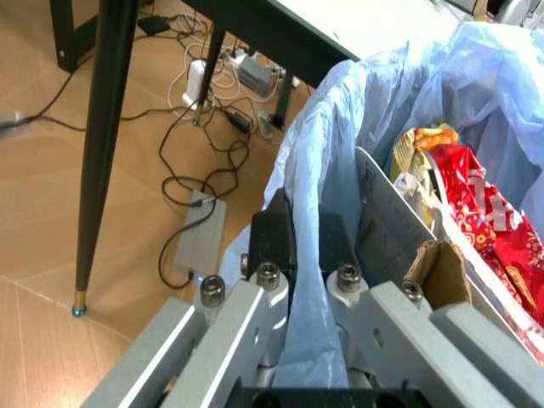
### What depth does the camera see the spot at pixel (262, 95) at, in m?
1.578 m

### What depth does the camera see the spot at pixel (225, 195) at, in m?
1.122 m

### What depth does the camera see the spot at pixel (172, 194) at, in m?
1.018 m

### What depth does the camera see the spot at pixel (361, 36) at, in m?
0.264 m

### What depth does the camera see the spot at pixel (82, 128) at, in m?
1.001 m

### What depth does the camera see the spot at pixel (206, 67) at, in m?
1.069 m

